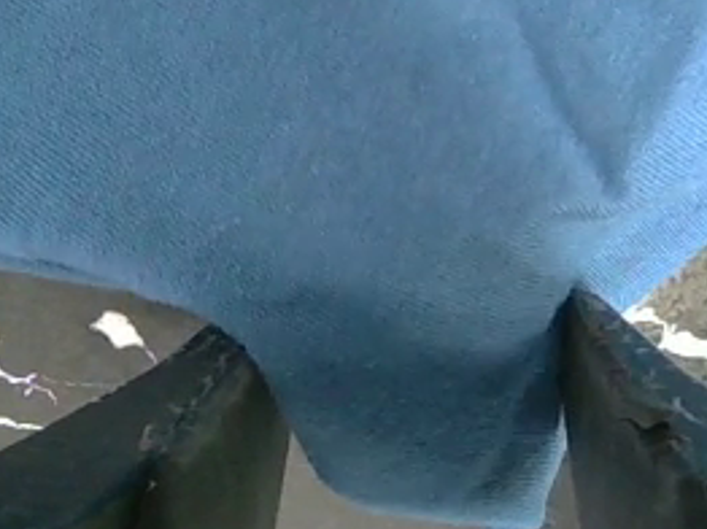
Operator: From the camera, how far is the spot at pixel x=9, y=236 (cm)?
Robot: 13.4 cm
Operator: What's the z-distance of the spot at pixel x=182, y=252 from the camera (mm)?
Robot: 136 mm
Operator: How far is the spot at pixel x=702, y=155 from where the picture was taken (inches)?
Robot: 5.3 in
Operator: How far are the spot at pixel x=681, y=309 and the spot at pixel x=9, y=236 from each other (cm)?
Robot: 9.6 cm
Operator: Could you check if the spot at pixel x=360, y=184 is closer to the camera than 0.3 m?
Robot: yes
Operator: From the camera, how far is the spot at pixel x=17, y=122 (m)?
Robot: 0.129 m
